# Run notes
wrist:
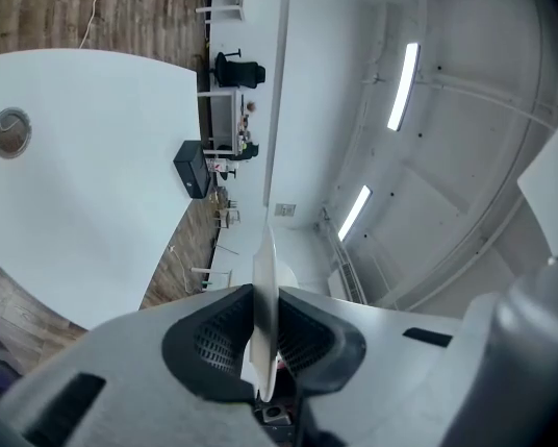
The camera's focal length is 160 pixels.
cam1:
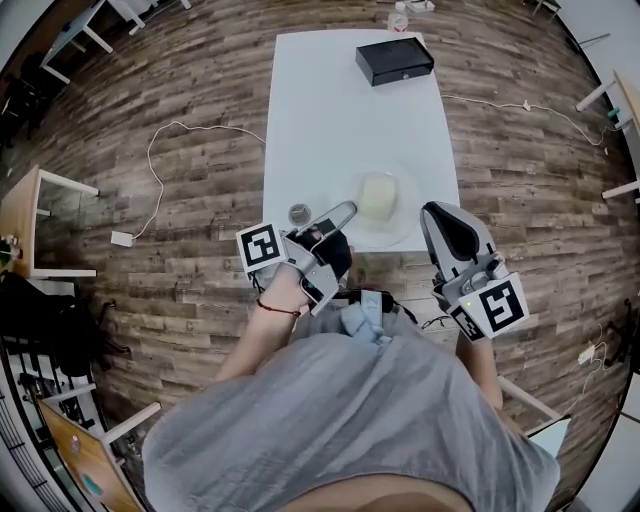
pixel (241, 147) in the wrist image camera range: 7.1 ft
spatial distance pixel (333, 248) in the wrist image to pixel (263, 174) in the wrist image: 7.8 ft
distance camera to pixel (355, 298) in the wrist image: 8.3 ft
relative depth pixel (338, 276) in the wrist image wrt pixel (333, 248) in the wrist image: -2.2 ft
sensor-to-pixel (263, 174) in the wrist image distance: 11.3 ft
